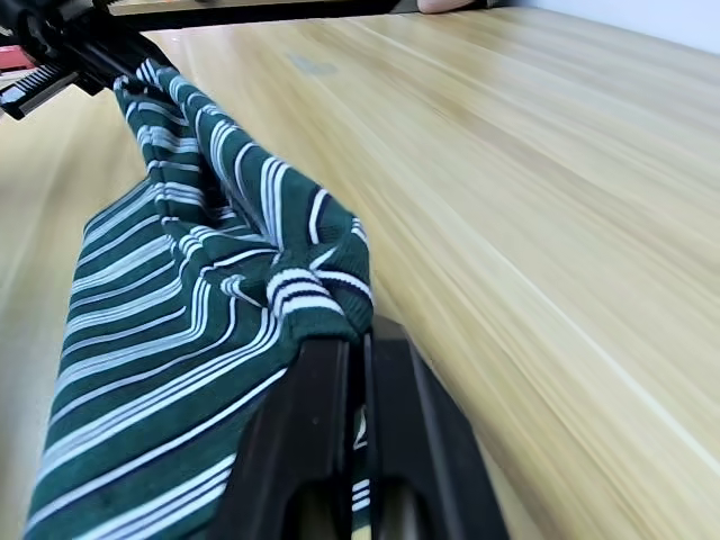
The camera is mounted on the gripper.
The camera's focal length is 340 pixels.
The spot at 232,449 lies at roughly 13 centimeters from the camera.
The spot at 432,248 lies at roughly 24 centimeters from the camera.
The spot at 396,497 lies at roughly 6 centimeters from the camera.
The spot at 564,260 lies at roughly 22 centimeters from the camera.
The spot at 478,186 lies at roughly 29 centimeters from the camera.
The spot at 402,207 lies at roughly 27 centimeters from the camera.
